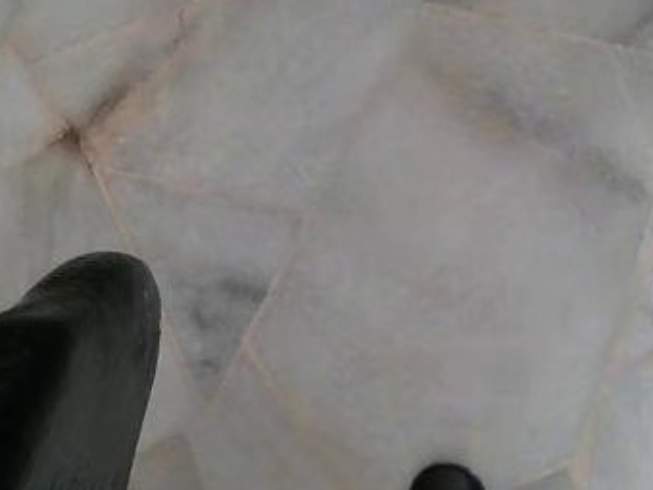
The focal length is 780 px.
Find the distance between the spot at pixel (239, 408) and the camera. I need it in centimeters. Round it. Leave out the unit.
69
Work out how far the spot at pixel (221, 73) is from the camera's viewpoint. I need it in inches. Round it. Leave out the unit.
30
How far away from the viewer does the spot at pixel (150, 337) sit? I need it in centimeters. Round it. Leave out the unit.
10
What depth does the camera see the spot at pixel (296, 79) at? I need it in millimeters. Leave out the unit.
742
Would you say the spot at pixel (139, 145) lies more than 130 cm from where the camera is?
No
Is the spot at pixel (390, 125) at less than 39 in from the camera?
Yes
